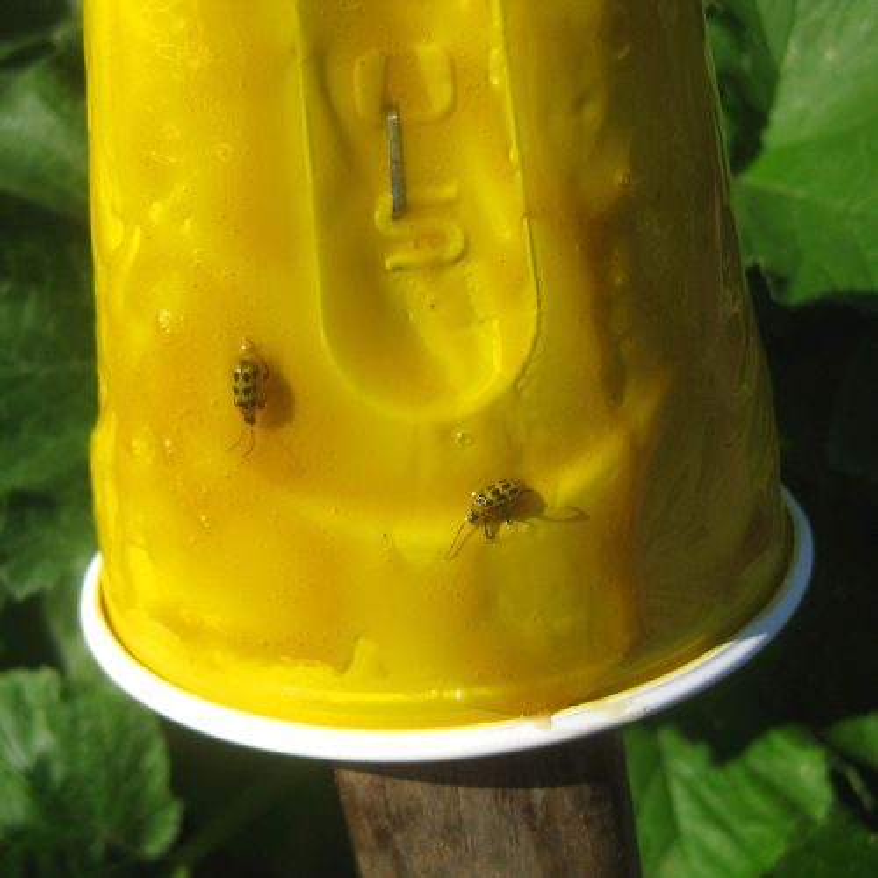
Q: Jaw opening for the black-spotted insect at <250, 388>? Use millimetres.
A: 4 mm
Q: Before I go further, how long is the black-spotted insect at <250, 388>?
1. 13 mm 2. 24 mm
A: 1.
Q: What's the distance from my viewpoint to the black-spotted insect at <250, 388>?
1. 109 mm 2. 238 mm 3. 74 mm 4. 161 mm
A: 2.
